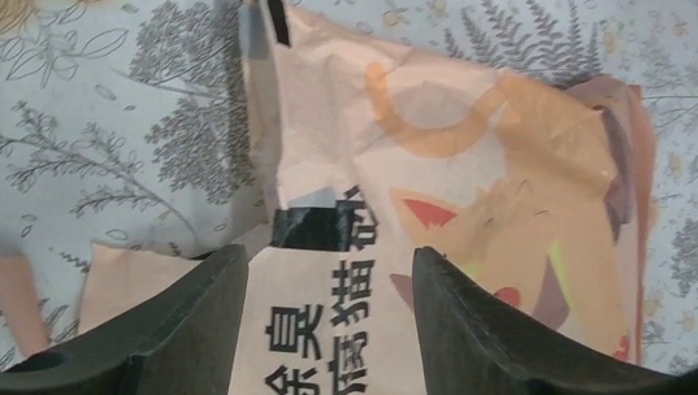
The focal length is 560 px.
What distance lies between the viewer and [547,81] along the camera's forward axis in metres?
0.347

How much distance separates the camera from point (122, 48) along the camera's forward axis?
0.758ft

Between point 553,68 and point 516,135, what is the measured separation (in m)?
0.101

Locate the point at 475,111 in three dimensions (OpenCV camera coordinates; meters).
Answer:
(0.060, -0.042, 0.268)

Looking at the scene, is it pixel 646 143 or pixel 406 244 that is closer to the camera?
pixel 406 244

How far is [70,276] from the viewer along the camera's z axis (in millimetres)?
224

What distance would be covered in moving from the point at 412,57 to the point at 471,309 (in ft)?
0.601

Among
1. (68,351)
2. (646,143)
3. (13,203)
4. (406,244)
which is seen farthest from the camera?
(646,143)

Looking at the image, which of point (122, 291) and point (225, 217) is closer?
point (122, 291)

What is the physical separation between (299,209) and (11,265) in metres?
0.114

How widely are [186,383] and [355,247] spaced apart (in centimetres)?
14.9

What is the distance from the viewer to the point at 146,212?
0.237 m

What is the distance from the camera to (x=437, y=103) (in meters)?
0.258

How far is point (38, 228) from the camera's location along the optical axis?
0.218 metres

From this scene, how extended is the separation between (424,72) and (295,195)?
8.9 centimetres

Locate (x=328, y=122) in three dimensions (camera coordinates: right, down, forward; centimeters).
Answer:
(-0.9, -3.1, 23.2)

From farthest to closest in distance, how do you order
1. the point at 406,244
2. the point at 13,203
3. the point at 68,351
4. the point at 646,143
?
1. the point at 646,143
2. the point at 406,244
3. the point at 13,203
4. the point at 68,351

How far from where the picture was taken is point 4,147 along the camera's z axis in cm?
21.2

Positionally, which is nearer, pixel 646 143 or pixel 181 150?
pixel 181 150

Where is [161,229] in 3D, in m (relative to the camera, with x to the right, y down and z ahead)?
(-0.081, 0.014, 0.240)

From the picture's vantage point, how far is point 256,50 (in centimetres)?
23.0

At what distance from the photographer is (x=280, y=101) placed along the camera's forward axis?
222mm

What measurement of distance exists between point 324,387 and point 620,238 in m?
0.174
